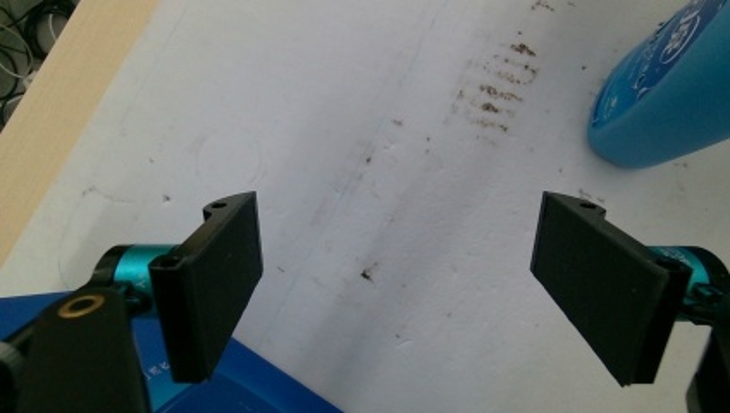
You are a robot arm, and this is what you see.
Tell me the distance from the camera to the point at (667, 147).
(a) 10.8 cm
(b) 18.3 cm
b
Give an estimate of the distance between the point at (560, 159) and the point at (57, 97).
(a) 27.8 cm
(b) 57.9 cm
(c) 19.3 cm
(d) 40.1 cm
d
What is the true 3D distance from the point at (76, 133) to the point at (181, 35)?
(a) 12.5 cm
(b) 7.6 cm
a
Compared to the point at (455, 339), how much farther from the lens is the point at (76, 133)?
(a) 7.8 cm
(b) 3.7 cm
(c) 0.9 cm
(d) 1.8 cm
a
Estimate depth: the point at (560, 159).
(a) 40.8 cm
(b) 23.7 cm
b
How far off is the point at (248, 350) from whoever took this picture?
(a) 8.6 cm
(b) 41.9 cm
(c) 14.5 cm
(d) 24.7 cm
d
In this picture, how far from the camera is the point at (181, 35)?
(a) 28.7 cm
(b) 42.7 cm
a
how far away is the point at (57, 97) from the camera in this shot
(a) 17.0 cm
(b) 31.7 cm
b
